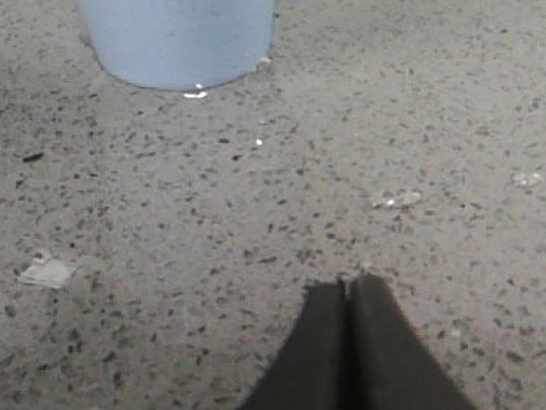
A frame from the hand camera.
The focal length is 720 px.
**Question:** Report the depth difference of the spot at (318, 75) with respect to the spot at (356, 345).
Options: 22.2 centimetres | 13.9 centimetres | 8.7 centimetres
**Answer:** 13.9 centimetres

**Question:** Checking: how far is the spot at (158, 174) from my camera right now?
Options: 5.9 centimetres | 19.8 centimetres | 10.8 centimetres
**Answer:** 19.8 centimetres

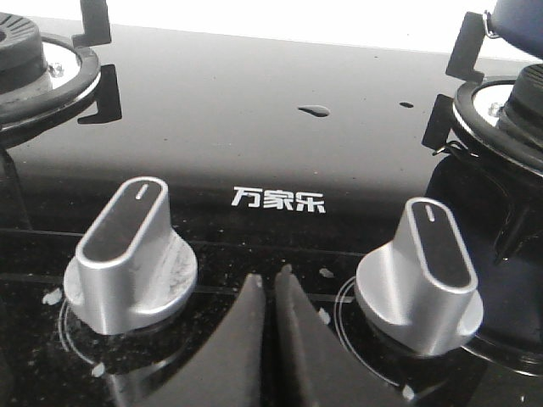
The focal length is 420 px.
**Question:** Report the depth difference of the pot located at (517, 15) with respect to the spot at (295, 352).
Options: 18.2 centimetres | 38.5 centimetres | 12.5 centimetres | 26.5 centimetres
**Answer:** 18.2 centimetres

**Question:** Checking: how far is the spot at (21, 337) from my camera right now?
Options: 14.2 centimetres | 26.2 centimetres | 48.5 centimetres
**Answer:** 14.2 centimetres

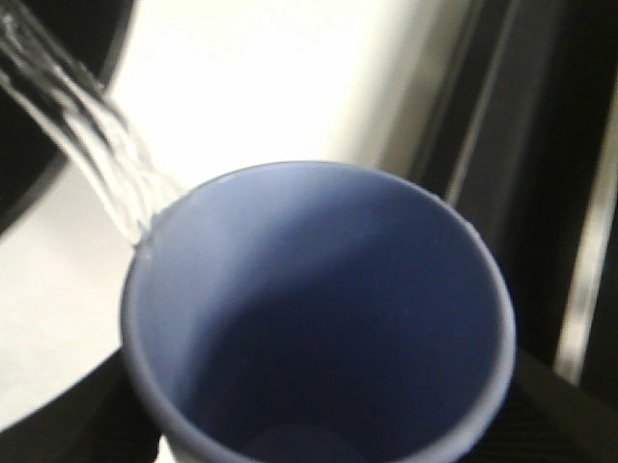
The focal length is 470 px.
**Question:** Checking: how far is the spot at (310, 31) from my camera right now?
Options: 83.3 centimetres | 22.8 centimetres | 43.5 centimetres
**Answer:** 43.5 centimetres

